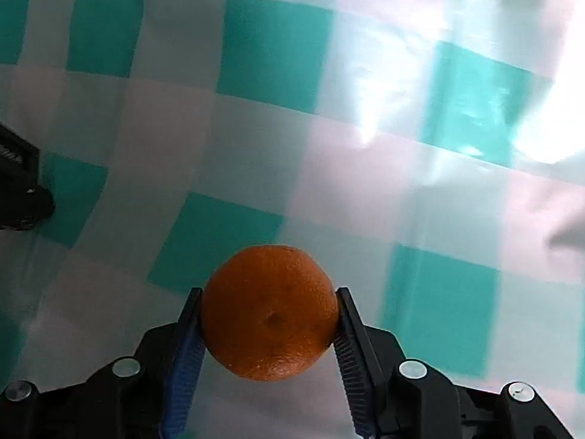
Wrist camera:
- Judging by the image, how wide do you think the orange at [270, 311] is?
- around 4.2 cm
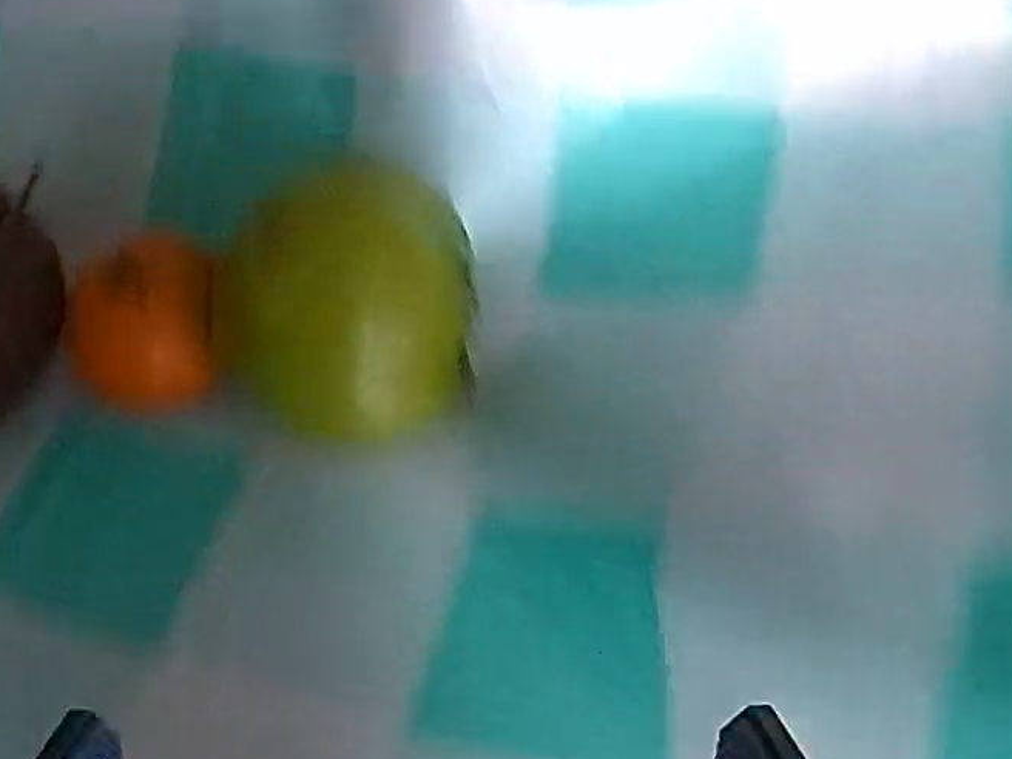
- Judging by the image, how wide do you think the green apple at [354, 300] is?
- around 6.7 cm
